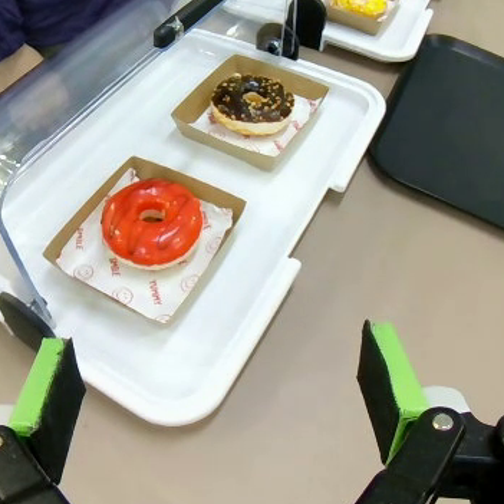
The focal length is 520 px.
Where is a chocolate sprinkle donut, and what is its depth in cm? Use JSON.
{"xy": [244, 98], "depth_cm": 57.8}
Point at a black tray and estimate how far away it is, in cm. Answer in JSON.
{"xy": [477, 128], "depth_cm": 58.3}
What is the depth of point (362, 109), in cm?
59.4
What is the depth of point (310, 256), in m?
0.473
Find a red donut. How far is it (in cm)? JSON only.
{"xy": [152, 220], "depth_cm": 46.7}
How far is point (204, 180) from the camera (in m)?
0.535
